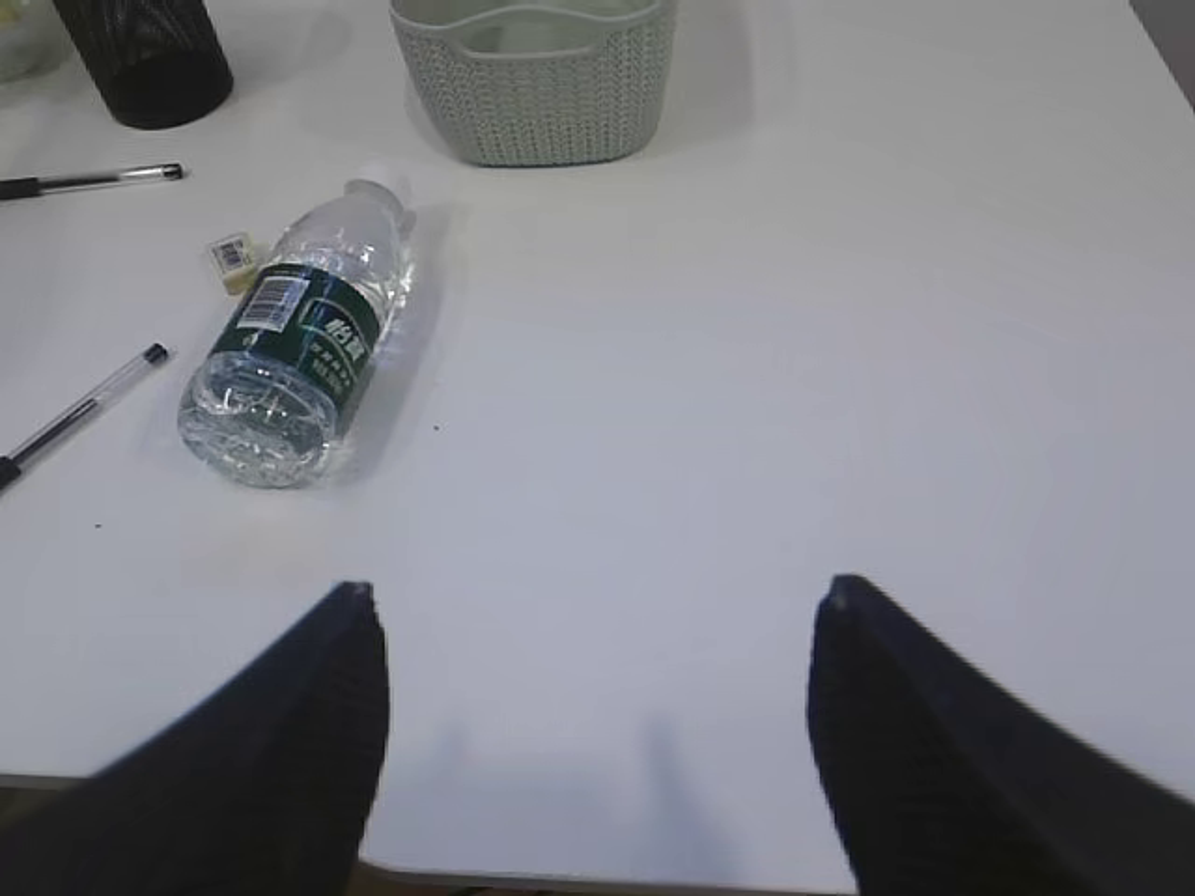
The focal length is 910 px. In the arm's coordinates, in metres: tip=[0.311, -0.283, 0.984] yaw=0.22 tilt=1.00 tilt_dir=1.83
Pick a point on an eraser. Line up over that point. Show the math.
Eraser: pixel (234, 254)
Where the gripper would land: (626, 847)
Error right in the image ≈ -0.195 m
Error up in the image ≈ 0.291 m
Image right, in the arm's axes = (cos(yaw), sin(yaw)) = (cos(0.22), sin(0.22)) = (0.976, 0.218)
Image up, in the arm's axes = (-sin(yaw), cos(yaw)) = (-0.218, 0.976)
Move = error right * image right + error up * image up = -0.195 * (0.976, 0.218) + 0.291 * (-0.218, 0.976) = (-0.254, 0.242) m
Target = tip + move = (0.311, -0.283) + (-0.254, 0.242) = (0.057, -0.041) m
Distance to move = sqrt((-0.254)^2 + 0.242^2) = 0.351 m
Lined up before moving (within 0.02 m)? 0.351 >= 0.02, so no
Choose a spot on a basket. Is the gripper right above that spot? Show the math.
Basket: pixel (533, 84)
Where the gripper would land: (626, 847)
Error right in the image ≈ -0.035 m
Error up in the image ≈ 0.357 m
Image right, in the arm's axes = (cos(yaw), sin(yaw)) = (cos(0.22), sin(0.22)) = (0.976, 0.218)
Image up, in the arm's axes = (-sin(yaw), cos(yaw)) = (-0.218, 0.976)
Move = error right * image right + error up * image up = -0.035 * (0.976, 0.218) + 0.357 * (-0.218, 0.976) = (-0.112, 0.341) m
Target = tip + move = (0.311, -0.283) + (-0.112, 0.341) = (0.199, 0.058) m
Distance to move = sqrt((-0.112)^2 + 0.341^2) = 0.359 m
Lined up (within 0.02 m)? 0.359 >= 0.02, so no
